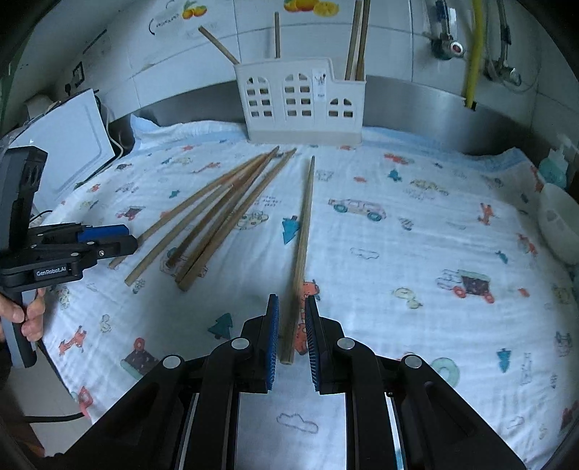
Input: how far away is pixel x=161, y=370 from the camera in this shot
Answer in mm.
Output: 60mm.
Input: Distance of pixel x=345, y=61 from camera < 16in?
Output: Yes
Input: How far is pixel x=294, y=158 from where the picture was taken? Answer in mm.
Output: That's 287mm.
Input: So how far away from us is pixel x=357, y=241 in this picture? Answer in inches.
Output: That's 7in.
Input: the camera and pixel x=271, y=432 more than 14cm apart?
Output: No
